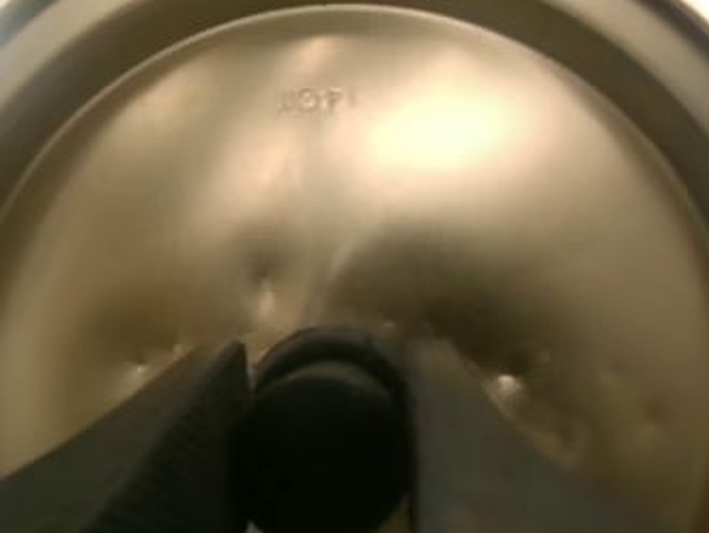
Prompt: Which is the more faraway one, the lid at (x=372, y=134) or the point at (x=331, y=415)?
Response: the lid at (x=372, y=134)

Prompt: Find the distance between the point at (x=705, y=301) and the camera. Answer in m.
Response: about 0.138 metres

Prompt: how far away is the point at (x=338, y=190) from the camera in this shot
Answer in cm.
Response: about 14.2 centimetres

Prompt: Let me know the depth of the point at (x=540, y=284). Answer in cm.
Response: about 14.1 centimetres

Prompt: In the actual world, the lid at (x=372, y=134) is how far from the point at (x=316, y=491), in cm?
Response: about 5.8 centimetres

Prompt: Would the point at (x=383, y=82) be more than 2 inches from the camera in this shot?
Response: yes

